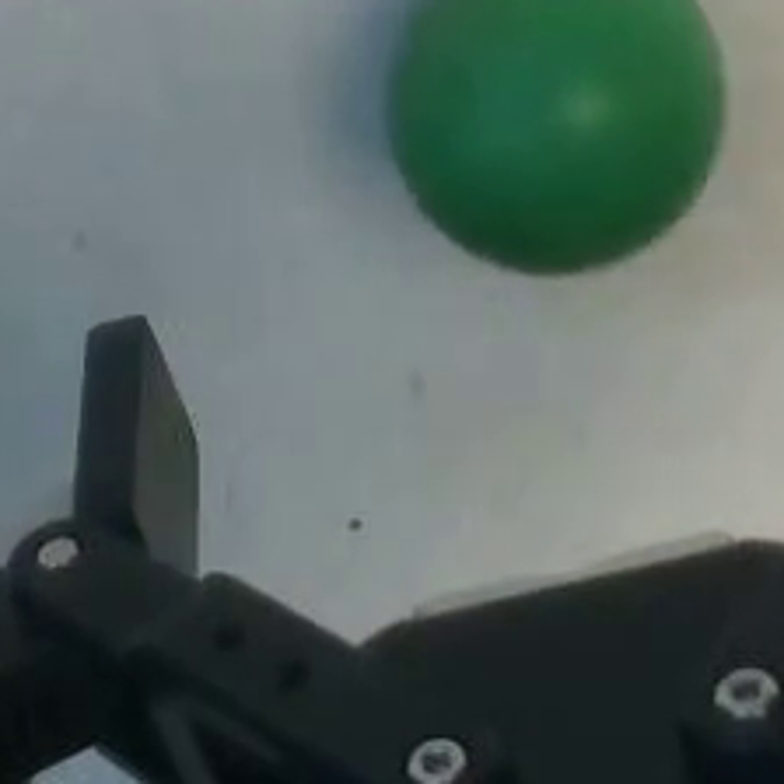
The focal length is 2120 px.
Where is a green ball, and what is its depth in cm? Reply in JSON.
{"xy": [558, 75], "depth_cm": 25.1}
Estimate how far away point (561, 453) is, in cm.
33.7
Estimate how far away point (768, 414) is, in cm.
33.1
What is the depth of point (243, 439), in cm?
33.6
